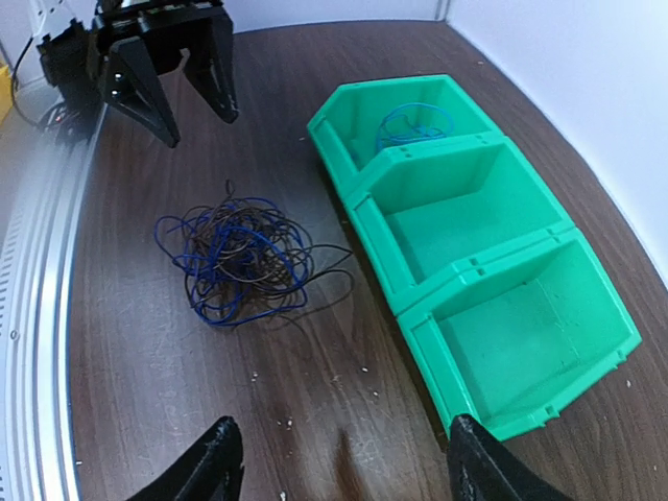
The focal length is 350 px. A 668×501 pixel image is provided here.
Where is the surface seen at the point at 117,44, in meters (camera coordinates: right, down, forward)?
(-0.135, -0.124, 0.162)

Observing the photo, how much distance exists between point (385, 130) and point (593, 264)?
0.283 metres

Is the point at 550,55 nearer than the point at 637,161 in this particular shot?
No

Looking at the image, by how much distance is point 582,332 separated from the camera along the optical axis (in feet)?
0.906

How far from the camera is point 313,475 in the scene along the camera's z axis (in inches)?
9.15

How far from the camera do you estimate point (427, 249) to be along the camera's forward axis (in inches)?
13.44

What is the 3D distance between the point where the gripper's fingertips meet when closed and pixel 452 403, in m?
0.172

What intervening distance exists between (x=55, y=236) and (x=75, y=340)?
0.472 ft

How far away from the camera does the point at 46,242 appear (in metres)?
0.320

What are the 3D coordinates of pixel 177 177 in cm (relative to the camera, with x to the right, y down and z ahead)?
(-18.8, -8.2, 37.9)

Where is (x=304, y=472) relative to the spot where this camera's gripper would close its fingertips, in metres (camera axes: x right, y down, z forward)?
(-0.028, 0.117, 0.141)

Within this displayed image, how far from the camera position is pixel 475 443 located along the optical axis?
0.242 ft

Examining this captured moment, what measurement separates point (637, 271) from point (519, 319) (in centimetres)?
22.3

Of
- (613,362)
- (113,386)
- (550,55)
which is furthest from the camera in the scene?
(550,55)

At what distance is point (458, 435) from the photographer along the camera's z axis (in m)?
0.085

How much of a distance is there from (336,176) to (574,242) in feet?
0.769

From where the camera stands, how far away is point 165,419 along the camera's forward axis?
9.62 inches

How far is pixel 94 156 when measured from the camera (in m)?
0.397

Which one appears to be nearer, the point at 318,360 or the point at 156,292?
the point at 318,360

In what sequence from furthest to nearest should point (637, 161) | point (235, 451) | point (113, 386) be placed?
point (637, 161), point (113, 386), point (235, 451)

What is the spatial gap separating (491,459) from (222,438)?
0.216ft

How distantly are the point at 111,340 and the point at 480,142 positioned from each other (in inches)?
15.75

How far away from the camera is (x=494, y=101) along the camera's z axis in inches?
19.85

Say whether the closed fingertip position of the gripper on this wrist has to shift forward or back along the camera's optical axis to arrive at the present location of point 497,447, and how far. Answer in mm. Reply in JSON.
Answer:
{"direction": "back", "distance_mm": 22}

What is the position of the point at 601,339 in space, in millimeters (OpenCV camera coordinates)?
(237, 83, 252)

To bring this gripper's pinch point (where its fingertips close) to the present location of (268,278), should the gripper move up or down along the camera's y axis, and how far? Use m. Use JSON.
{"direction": "up", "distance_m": 0.028}

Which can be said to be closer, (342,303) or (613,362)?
(613,362)
